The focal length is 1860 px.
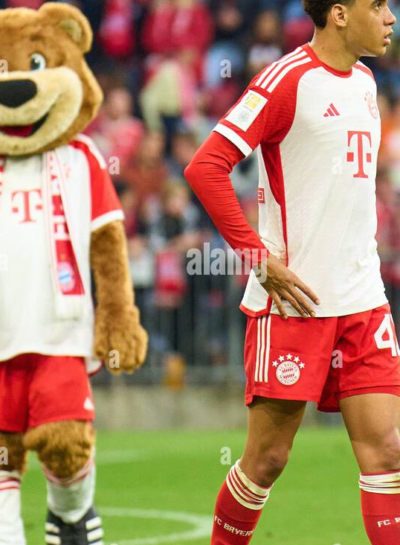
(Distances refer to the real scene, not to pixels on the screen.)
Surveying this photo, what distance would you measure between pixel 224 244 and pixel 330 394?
10716mm

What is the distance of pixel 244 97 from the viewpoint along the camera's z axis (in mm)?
6007

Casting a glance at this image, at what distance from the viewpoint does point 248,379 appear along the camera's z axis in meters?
6.07

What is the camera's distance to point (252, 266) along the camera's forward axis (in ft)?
19.4

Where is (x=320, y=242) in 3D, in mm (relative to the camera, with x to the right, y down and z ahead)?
(396, -99, 6083)

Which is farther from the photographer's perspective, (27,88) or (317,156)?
(27,88)

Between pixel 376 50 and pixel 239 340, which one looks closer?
pixel 376 50

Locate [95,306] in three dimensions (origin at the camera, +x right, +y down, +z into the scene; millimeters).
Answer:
(-482, 156, 8577)

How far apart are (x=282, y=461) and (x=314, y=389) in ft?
0.99

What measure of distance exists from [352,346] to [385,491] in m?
0.48

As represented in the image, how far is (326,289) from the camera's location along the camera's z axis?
19.9 ft

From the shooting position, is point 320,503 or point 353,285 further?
point 320,503

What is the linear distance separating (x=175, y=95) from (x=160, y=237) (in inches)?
107

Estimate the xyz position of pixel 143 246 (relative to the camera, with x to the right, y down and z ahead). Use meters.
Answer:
(-0.53, -0.24, 17.51)

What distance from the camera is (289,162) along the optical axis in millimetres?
6127

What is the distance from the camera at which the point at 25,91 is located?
8054 millimetres

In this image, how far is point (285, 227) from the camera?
6.13 m

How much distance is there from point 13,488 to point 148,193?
34.2ft

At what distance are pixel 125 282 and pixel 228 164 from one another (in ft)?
7.60

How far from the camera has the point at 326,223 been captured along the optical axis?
6.08 metres

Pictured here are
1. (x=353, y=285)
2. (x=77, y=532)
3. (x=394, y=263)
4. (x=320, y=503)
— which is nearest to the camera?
(x=353, y=285)

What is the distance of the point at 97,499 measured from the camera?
11.4 metres

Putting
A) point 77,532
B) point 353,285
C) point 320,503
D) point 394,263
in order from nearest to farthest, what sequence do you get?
point 353,285 → point 77,532 → point 320,503 → point 394,263
